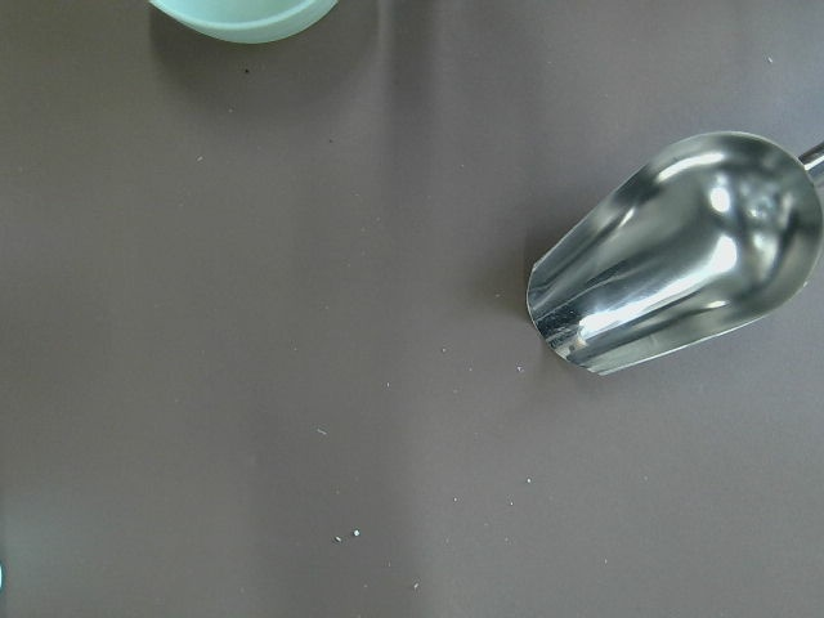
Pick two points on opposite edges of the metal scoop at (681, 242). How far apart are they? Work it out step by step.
True size: about 9.9 cm
Opposite edges: (651, 160), (715, 335)
Size in the image = sqrt((715 - 651)^2 + (335 - 160)^2) = 186 px
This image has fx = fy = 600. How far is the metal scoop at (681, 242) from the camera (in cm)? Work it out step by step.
Distance from the camera = focal length * true size / size in the image = 600 * 9.9 / 186 = 31.9 cm
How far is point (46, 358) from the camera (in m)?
0.351
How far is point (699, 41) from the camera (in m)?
0.338
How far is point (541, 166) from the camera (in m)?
0.341
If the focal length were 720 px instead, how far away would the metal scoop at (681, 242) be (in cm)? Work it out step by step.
Distance from the camera = focal length * true size / size in the image = 720 * 9.9 / 186 = 38.3 cm
